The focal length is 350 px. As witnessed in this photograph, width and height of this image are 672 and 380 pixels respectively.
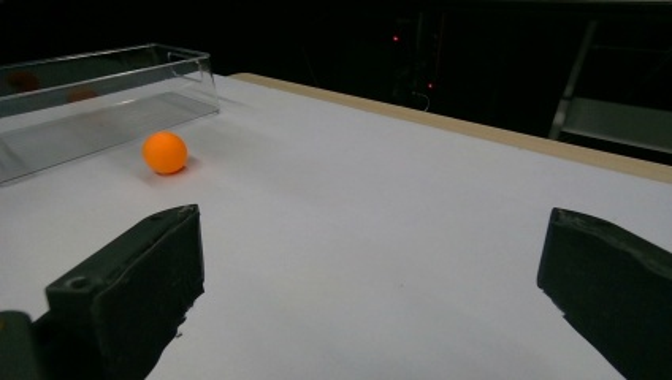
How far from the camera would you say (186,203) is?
0.985 feet

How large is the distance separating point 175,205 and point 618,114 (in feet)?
5.770

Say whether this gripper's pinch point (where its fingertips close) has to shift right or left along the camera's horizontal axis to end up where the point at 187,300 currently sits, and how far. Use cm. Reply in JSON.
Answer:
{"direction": "left", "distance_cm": 4.4}

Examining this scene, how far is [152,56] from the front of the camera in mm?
516

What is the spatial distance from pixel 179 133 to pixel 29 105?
0.143 metres

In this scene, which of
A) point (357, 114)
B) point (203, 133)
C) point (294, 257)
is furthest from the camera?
point (357, 114)

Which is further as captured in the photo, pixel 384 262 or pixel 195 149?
pixel 195 149

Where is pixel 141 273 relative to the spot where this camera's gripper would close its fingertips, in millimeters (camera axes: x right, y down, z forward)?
(-45, 9, -49)

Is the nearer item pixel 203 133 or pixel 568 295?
pixel 568 295

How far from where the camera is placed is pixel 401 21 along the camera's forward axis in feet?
5.107

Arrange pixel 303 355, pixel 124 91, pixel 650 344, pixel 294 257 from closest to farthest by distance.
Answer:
1. pixel 650 344
2. pixel 303 355
3. pixel 294 257
4. pixel 124 91

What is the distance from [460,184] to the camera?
1.041 ft

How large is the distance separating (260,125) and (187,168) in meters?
0.123

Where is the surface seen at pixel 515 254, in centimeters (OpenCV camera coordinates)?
(12.6, 4.5, 24.0)

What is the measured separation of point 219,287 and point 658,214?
33.9cm

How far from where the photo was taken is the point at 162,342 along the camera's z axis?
71 mm

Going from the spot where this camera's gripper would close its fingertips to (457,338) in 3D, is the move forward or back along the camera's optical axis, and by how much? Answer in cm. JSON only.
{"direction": "forward", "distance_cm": 7.5}

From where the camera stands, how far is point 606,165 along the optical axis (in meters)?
0.365

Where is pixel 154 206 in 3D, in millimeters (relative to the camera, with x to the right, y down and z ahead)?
(-156, 15, 297)

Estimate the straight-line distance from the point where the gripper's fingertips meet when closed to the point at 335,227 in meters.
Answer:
0.158

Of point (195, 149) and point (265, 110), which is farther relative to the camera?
point (265, 110)

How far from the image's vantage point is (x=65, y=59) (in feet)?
1.485

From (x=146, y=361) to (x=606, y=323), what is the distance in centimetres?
9.5

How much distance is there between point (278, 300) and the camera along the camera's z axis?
0.211m

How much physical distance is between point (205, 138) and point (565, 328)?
390 mm

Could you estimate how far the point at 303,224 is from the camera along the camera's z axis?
0.273 metres

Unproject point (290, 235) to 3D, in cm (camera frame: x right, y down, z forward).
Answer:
(-3.4, 3.5, 26.3)
